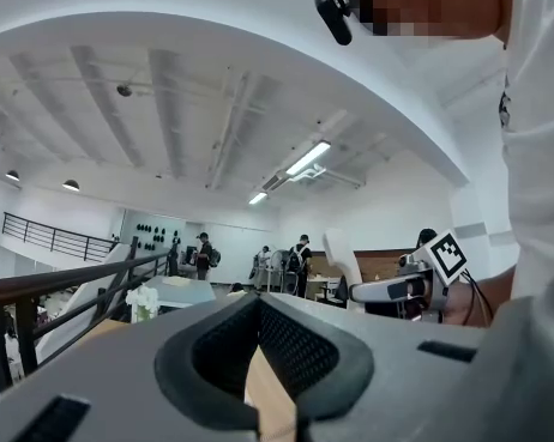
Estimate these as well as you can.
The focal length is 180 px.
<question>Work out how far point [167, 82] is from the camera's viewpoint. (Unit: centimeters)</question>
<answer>The camera is 205.3 centimeters from point [167, 82].</answer>
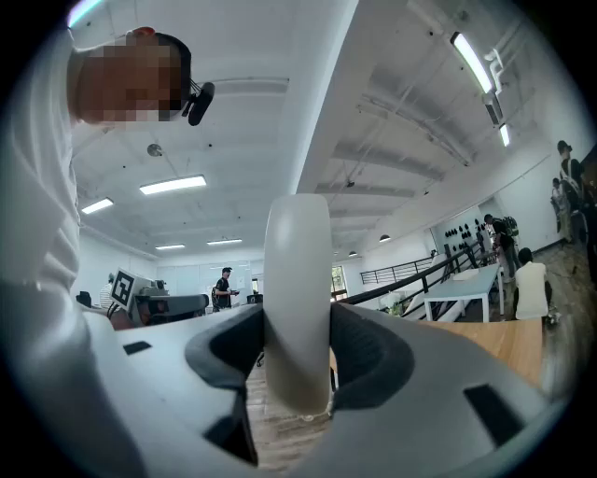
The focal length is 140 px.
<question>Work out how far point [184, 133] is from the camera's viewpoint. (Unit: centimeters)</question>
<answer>The camera is 162.3 centimeters from point [184, 133].</answer>
